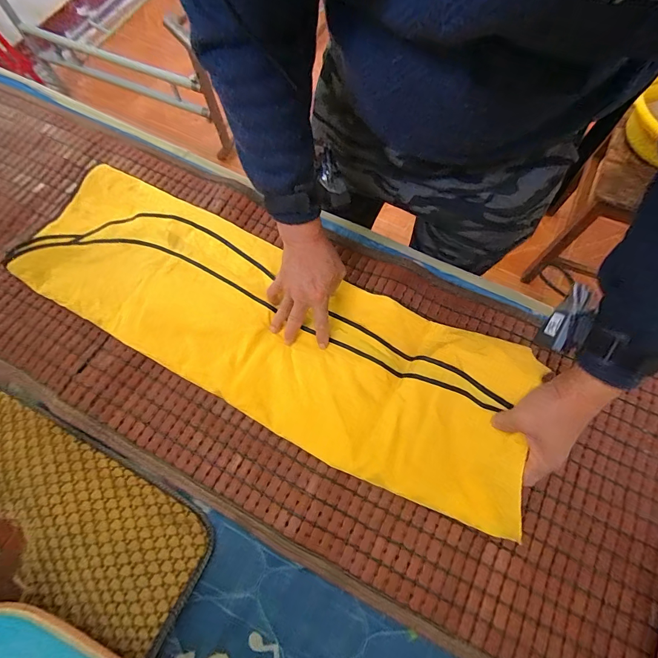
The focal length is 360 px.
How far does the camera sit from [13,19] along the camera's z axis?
1469 millimetres

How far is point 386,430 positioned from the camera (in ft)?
1.646

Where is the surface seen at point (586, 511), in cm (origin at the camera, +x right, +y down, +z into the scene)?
(34.7, 24.6, 47.5)

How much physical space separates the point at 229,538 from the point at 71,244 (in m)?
0.541

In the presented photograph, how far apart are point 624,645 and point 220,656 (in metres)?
0.483

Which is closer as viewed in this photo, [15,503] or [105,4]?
[15,503]

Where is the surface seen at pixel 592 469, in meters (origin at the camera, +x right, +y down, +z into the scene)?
(0.368, 0.196, 0.493)

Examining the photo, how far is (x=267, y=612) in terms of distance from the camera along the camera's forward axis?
44.8 cm

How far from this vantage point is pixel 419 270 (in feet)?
2.020

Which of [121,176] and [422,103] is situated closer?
[422,103]

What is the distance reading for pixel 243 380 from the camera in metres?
0.537

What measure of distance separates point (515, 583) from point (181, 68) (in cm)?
219.2

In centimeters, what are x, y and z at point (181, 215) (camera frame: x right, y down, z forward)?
(-26.3, -20.3, 64.5)

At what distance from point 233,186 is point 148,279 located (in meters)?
0.233

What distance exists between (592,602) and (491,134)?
570 mm

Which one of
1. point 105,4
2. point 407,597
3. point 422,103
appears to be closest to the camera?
point 422,103

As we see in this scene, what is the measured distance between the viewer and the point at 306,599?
0.454m

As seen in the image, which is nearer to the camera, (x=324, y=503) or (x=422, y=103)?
(x=422, y=103)

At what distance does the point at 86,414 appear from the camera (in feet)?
1.686

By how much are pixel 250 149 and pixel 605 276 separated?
15.25 inches

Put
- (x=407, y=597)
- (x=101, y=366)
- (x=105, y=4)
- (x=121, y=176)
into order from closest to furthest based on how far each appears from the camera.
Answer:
(x=407, y=597)
(x=101, y=366)
(x=121, y=176)
(x=105, y=4)

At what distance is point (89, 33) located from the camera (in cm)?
167.0

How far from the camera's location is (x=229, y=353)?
55.4cm
